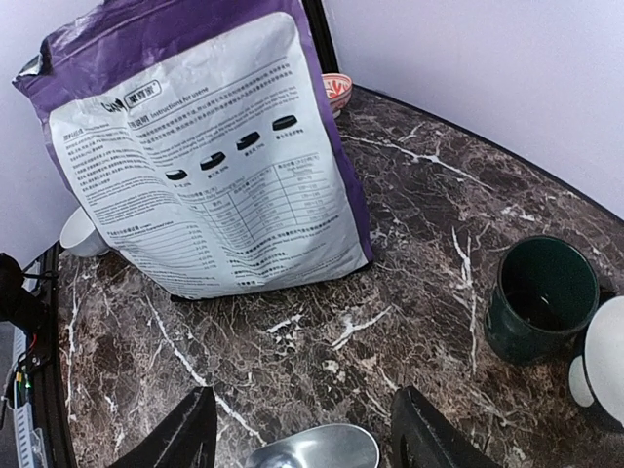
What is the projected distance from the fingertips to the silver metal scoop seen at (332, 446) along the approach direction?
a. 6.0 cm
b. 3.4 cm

a

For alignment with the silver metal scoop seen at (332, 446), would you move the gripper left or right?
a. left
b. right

b

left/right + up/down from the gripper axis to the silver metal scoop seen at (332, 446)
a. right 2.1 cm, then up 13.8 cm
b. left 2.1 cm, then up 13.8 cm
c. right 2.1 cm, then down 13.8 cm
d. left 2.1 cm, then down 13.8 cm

c

